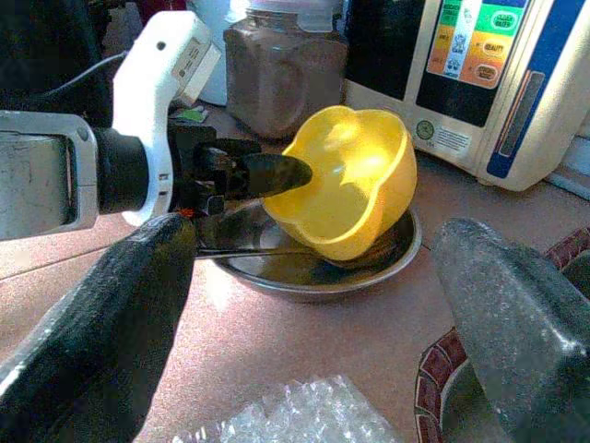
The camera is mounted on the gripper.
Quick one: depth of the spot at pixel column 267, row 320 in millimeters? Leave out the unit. 220
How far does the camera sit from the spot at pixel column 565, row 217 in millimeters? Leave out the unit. 323
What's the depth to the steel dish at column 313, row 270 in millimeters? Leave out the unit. 253
